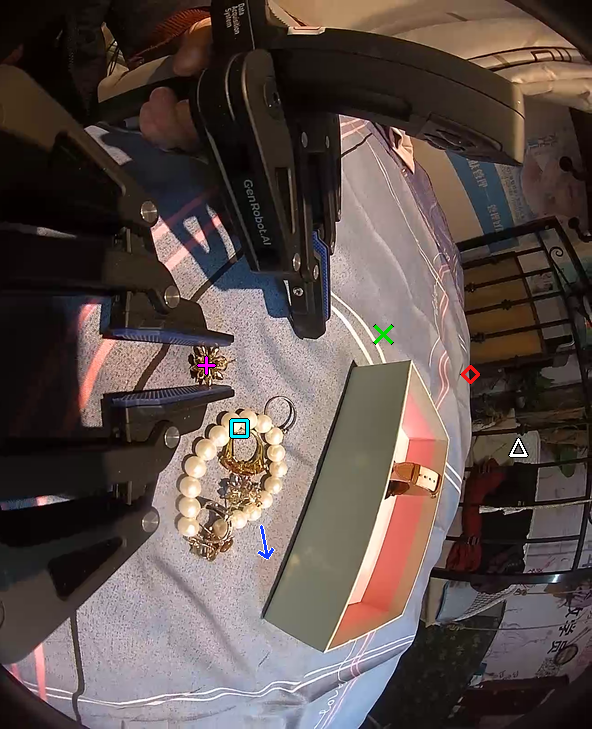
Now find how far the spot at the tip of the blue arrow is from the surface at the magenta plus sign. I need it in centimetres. 11.3
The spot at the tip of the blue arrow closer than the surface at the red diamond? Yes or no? yes
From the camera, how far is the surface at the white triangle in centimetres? 119.9
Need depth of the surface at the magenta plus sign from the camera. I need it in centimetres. 11.9
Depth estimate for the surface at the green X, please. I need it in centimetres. 24.9
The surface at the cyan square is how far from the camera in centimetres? 13.2
